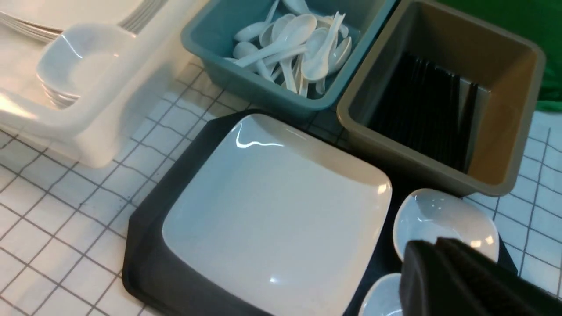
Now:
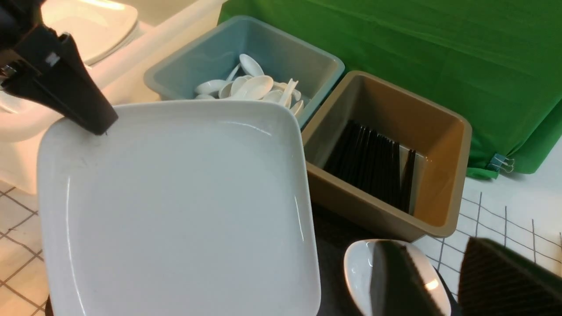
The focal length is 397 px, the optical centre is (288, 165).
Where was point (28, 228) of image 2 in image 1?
[96, 201]
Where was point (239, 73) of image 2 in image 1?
[280, 8]
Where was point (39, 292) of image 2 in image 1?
[114, 261]
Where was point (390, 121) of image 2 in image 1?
[450, 51]
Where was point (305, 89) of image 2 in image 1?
[354, 19]
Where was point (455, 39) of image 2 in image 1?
out of view
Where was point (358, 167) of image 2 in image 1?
[411, 110]
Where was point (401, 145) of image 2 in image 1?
[462, 79]
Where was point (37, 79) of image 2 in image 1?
moved
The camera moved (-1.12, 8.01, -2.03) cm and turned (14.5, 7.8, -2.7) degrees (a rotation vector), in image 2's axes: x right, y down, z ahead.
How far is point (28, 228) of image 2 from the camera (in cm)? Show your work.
In image 1: (96, 201)
Lens distortion: small
With the camera's turn undone = (96, 201) rotated by (-14.5, -7.8, 2.7) degrees = (6, 303)
Shift in y = 303 − 228 = 75 px
Pixels from centre = 303 − 165 = 138 px
Depth = (focal length × move down − pixels from centre × move ahead) ÷ shift = (397 × 8.01 − 138 × (-2.03)) ÷ 75 = (3179.97 − (-280.14)) ÷ 75 = 3460.11 ÷ 75 = 46.1 cm
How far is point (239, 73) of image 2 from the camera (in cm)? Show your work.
In image 1: (280, 8)
Lens distortion: small
With the camera's turn undone = (280, 8) rotated by (-14.5, -7.8, 2.7) degrees = (232, 113)
Shift in y = 113 − 73 = 40 px
Pixels from centre = 113 − 165 = -52 px
Depth = (focal length × move down − pixels from centre × move ahead) ÷ shift = (397 × 8.01 − (-52) × (-2.03)) ÷ 40 = (3179.97 − 105.56) ÷ 40 = 3074.41 ÷ 40 = 76.9 cm
